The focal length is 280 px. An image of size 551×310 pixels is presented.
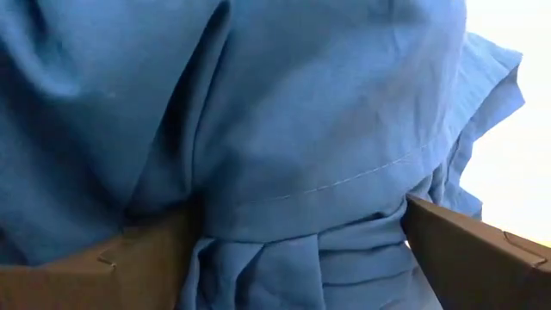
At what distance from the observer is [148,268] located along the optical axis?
0.230 feet

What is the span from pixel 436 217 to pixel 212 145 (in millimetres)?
73

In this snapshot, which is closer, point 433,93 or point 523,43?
point 433,93

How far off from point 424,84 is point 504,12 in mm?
254

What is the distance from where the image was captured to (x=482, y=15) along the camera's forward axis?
0.240m

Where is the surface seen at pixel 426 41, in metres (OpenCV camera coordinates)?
(0.049, -0.038, 0.090)

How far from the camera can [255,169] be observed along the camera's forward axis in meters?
0.084

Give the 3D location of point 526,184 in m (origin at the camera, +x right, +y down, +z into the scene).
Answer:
(0.216, 0.023, 0.239)

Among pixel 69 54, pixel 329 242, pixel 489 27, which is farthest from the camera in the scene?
pixel 489 27

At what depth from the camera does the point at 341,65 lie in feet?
0.278

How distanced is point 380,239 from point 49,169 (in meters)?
0.105

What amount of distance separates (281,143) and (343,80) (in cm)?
2.7

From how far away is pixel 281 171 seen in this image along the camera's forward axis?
8.6cm

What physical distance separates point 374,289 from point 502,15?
0.293m

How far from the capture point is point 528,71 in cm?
26.6

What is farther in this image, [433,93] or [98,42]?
[433,93]

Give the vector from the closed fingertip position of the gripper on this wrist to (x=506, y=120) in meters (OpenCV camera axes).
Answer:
(0.189, -0.051, 0.130)

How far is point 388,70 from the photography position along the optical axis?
8.7 cm

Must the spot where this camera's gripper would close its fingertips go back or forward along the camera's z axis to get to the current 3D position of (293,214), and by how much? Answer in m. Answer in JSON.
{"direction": "back", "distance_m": 0.020}

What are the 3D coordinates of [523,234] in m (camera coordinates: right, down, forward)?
(0.193, 0.061, 0.217)

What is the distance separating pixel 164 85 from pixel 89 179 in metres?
0.037

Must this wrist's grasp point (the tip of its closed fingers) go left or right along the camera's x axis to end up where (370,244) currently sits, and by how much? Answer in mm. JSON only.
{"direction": "right", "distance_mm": 22}

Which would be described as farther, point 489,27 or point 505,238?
point 489,27

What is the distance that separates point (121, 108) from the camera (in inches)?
2.85

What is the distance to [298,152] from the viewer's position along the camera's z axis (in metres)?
0.085

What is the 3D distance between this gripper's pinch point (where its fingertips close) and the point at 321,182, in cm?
2.3

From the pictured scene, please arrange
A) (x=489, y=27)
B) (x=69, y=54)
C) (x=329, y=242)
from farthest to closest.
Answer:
(x=489, y=27) > (x=329, y=242) > (x=69, y=54)
